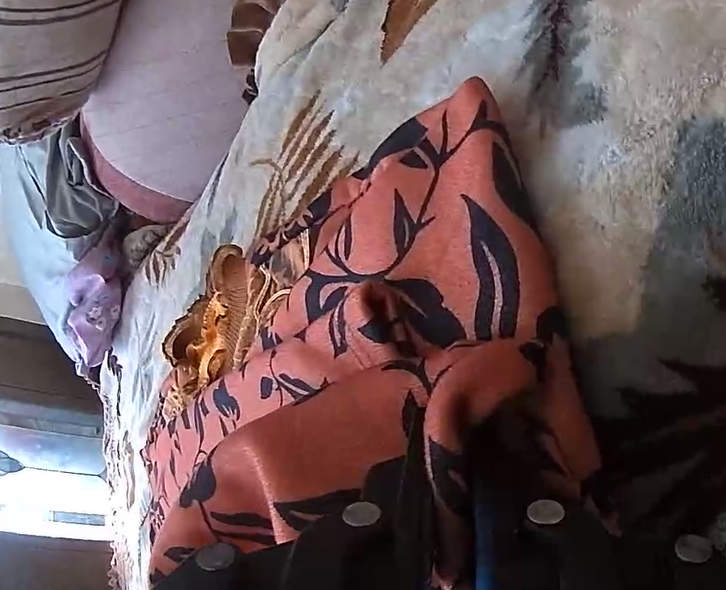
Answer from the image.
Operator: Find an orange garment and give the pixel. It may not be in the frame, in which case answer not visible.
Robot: (x=408, y=276)
